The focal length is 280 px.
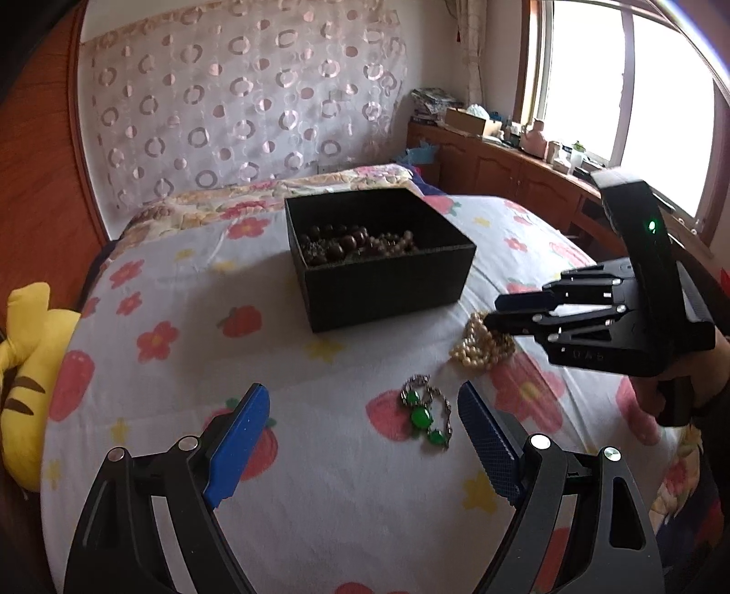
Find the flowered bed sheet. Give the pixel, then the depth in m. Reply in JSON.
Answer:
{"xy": [183, 293], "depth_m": 0.228}

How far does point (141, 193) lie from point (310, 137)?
1.309 m

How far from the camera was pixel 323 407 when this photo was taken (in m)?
0.160

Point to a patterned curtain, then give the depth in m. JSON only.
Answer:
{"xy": [237, 92], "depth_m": 1.279}

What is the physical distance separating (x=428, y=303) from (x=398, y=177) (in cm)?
117.9

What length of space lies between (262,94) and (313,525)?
6.880ft

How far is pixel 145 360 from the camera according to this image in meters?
0.169

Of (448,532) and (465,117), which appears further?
(465,117)

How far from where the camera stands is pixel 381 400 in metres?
0.166

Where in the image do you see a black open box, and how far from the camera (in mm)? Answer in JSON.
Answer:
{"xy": [383, 288], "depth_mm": 192}

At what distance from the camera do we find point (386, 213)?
28.5 centimetres

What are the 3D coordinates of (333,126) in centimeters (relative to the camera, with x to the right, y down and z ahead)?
(-22.4, -134.0, 171.9)

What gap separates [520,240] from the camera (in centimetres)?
33.6

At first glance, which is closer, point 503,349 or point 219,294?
point 503,349

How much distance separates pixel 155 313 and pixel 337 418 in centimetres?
19.4

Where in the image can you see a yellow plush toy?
(28, 366)

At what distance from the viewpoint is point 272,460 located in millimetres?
133

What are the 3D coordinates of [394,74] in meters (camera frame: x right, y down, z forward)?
(0.225, -1.776, 1.547)

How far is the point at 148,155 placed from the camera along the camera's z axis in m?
1.255

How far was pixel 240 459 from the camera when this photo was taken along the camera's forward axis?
0.078 m

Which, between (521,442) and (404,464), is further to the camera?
(404,464)
